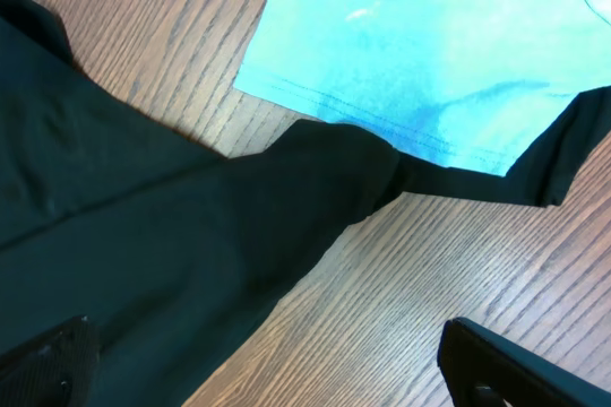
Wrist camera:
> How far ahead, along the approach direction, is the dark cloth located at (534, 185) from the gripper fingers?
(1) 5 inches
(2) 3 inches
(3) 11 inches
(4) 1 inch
(1) 5 inches
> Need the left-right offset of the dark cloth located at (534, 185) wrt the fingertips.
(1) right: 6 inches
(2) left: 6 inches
(1) right: 6 inches
